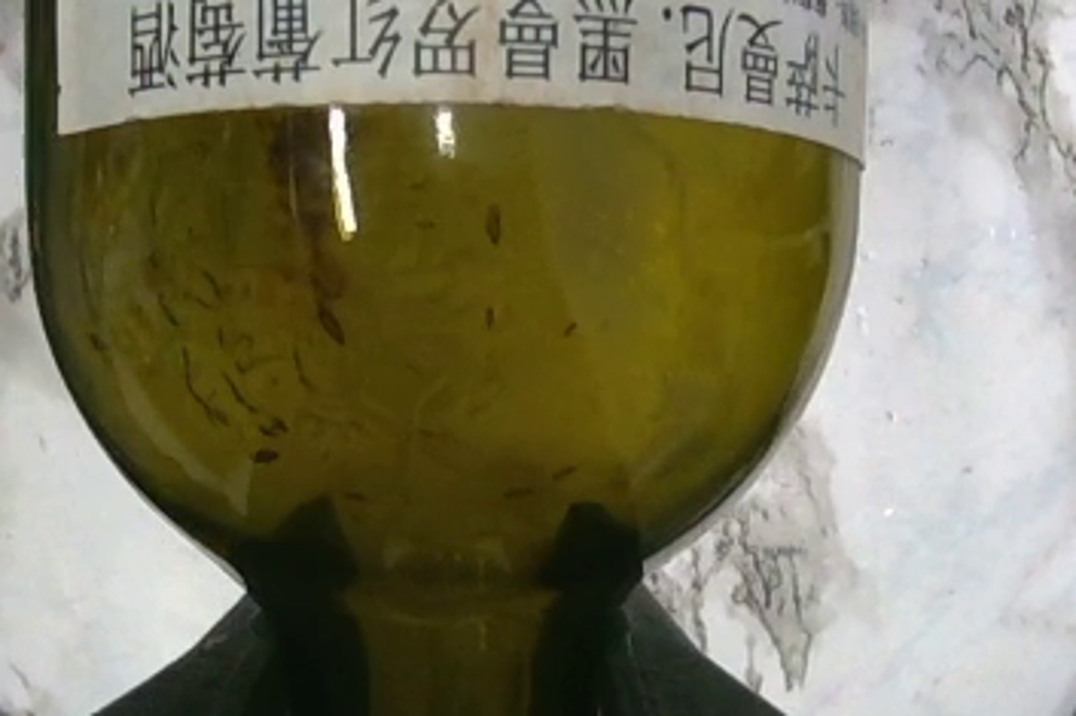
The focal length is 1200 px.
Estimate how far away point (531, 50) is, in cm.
7.7
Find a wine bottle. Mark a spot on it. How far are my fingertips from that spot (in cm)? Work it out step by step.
Where the fingertips would meet: at (465, 580), depth ≈ 14.9 cm
Wine bottle: at (446, 1), depth ≈ 7.6 cm
Ahead = object depth - fingertip depth = 7.6 - 14.9 = -7.3 cm
Right of the fingertips ≈ 0.2 cm
Down from the fingertips ≈ -4.6 cm
Distance = √(ahead² + right² + down²) = √((-7.3)² + 0.2² + (-4.6)²) = 8.6 cm
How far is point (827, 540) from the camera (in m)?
0.296
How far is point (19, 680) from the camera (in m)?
0.309
